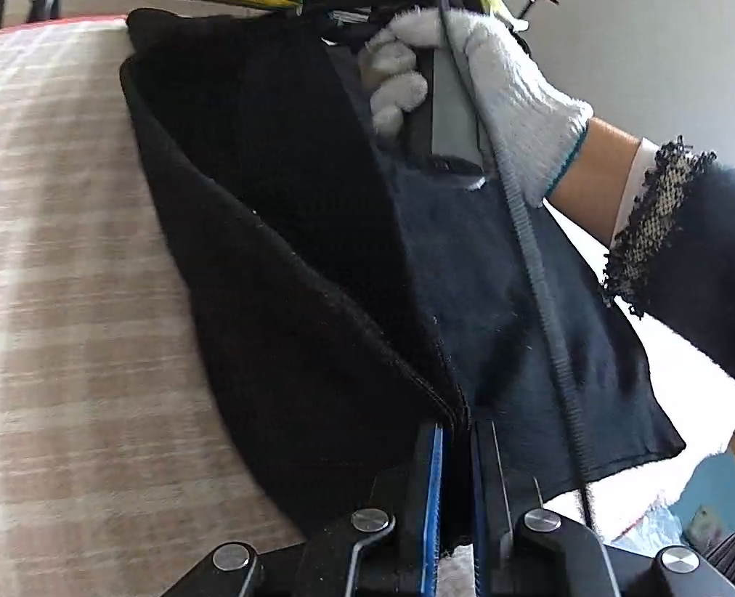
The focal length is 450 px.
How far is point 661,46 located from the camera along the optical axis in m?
1.067

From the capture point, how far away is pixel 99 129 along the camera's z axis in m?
0.267

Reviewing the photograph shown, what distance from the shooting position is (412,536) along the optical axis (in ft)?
0.236

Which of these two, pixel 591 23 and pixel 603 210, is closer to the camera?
pixel 603 210

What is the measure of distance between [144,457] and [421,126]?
202mm

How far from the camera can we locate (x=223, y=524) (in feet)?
0.497

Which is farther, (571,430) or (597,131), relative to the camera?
(571,430)

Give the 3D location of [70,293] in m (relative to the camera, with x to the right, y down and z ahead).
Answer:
(-0.152, -0.004, 0.189)

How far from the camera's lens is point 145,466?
0.509 ft

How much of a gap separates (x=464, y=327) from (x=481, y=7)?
0.192 m

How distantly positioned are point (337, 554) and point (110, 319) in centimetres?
17.3

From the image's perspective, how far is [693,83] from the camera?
987 millimetres

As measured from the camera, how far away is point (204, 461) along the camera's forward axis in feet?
0.544

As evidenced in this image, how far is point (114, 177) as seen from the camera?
0.244m

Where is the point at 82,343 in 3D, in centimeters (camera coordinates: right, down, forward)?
(-13.5, 1.9, 17.7)

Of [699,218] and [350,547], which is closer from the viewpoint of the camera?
[350,547]

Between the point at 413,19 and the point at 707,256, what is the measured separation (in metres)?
0.200

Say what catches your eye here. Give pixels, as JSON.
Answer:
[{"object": "pink checked bed cover", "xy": [1, 311]}, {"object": "large black garment", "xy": [277, 268]}]
